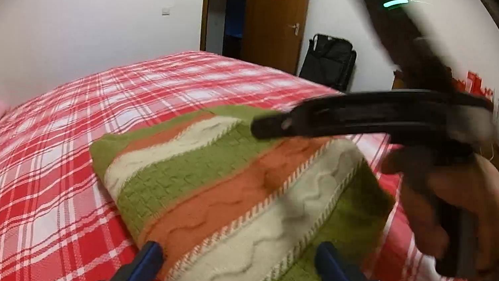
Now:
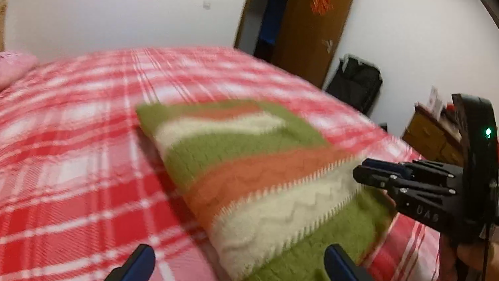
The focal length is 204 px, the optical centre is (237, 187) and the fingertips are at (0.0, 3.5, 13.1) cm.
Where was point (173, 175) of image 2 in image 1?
[127, 223]
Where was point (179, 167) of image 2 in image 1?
[131, 214]
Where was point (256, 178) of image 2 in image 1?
[205, 219]
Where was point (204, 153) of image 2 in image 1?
[158, 190]
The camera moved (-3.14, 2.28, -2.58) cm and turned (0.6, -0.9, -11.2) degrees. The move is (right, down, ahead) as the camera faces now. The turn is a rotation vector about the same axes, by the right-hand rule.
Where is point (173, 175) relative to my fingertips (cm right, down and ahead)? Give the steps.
In image 1: (127, 223)
Lens distortion: too large to triangulate
Estimated depth ≈ 18.5 cm
Right of the camera ≈ -6.1 cm
Down from the camera ≈ -1.1 cm
Offset = (right, down, depth) - fingertips = (-6.1, -1.1, 18.5) - (0.0, 3.5, 13.1) = (-6.1, -4.6, 5.4) cm
Between the fingers? no
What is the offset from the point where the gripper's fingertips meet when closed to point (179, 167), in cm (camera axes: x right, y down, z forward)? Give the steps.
In image 1: (131, 214)
Lens distortion: too large to triangulate
Estimated depth ≈ 17.9 cm
Right of the camera ≈ -5.3 cm
Down from the camera ≈ -1.8 cm
Offset = (right, down, depth) - fingertips = (-5.3, -1.8, 17.9) - (0.0, 3.5, 13.1) = (-5.3, -5.3, 4.8) cm
Between the fingers? no
